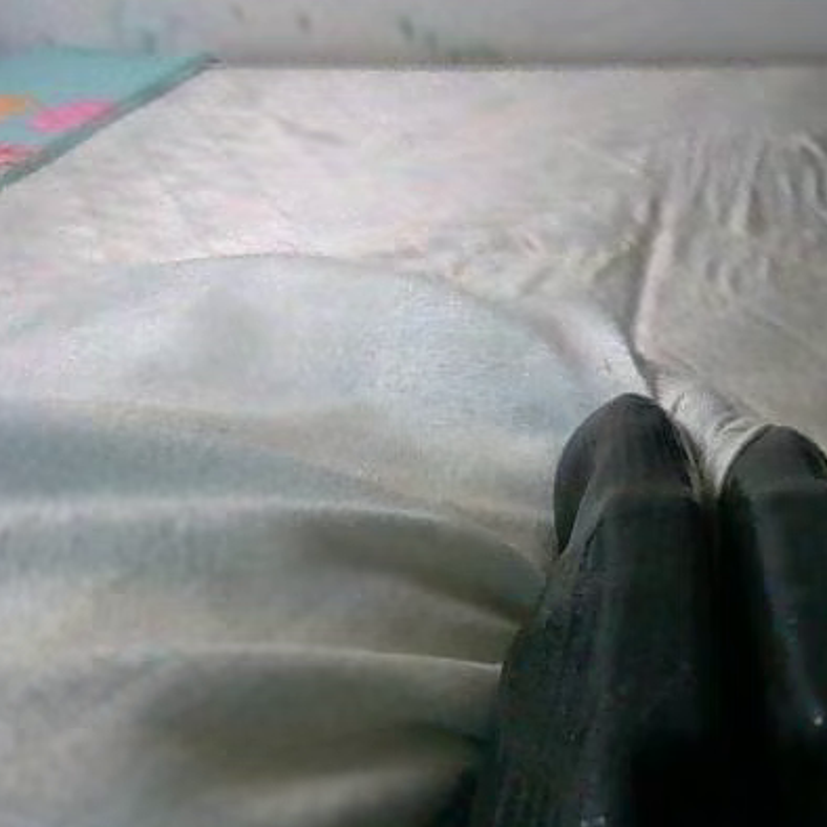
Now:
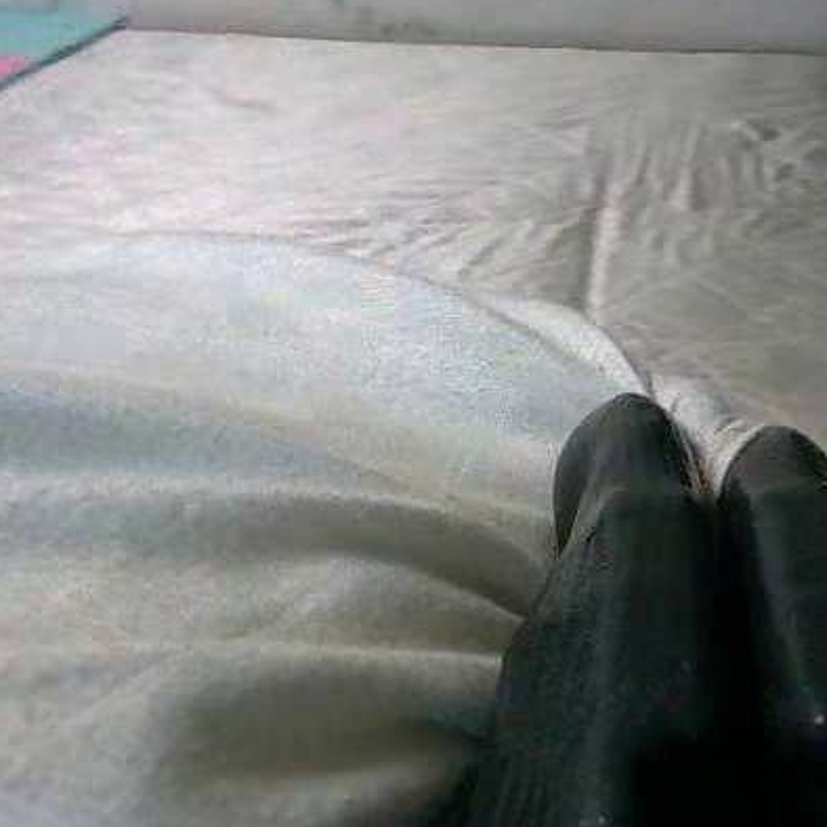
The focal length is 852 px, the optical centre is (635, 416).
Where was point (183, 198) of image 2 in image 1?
[246, 232]
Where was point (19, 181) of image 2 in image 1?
[100, 220]
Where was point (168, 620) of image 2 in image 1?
moved
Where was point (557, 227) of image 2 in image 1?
[607, 255]
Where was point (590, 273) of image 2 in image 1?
[640, 303]
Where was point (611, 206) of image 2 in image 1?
[666, 230]
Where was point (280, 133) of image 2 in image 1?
[343, 164]
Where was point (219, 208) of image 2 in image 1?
[278, 242]
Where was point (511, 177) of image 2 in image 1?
[566, 203]
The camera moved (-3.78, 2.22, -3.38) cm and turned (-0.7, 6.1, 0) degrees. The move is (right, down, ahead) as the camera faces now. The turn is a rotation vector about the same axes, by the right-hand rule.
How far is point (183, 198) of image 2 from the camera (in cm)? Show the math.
Match in image 1: (246, 232)
Lens distortion: small
Without the rotation = (246, 232) rotated by (0.7, -6.1, 0) degrees = (129, 210)
Shift in x = 129 − 183 = -54 px
Pixels from centre = 129 − 635 = -506 px
Depth = (focal length × move right − pixels from centre × move ahead) ÷ shift = (852 × (-3.78) − (-506) × (-3.38)) ÷ (-54) = (-3220.56 − 1710.28) ÷ (-54) = -4930.84 ÷ (-54) = 91.3 cm
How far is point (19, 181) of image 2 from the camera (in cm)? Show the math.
Match in image 1: (100, 220)
Lens distortion: small
Without the rotation = (100, 220) rotated by (0.7, -6.1, 0) degrees = (-38, 193)
Shift in x = -38 − 19 = -57 px
Pixels from centre = -38 − 635 = -673 px
Depth = (focal length × move right − pixels from centre × move ahead) ÷ shift = (852 × (-3.78) − (-673) × (-3.38)) ÷ (-57) = (-3220.56 − 2274.74) ÷ (-57) = -5495.3 ÷ (-57) = 96.4 cm
